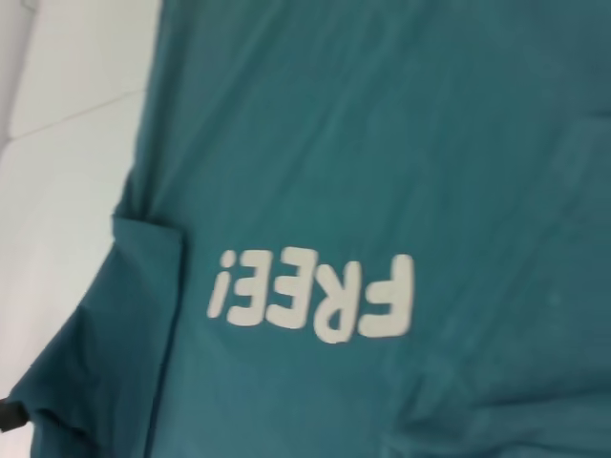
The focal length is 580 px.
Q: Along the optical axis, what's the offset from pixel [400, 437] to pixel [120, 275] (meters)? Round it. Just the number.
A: 0.22
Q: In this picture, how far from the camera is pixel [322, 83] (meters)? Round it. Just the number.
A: 0.43
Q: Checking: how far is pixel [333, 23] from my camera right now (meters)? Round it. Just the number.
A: 0.44
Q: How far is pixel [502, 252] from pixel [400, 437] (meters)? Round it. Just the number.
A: 0.11
